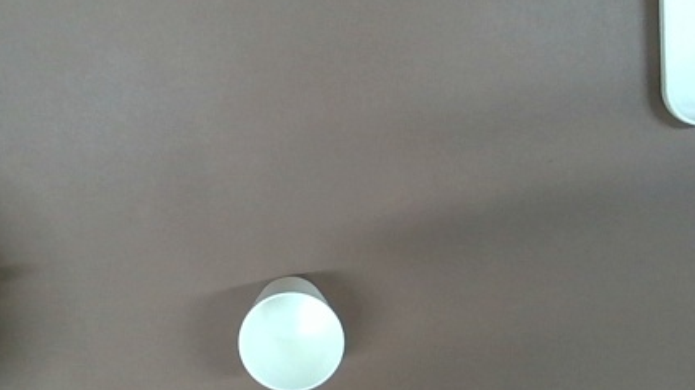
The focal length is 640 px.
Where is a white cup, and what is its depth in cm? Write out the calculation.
Location: (290, 336)
Opposite edges: (252, 377), (327, 303)
Size in pixels = sqrt((327 - 252)**2 + (377 - 303)**2) = 105 px
True size ~ 7.7 cm
Depth = focal length * true size / size in pixels = 640 * 7.7 / 105 = 46.9 cm
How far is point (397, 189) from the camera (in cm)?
52.9
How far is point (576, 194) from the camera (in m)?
0.531
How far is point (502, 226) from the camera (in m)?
0.535
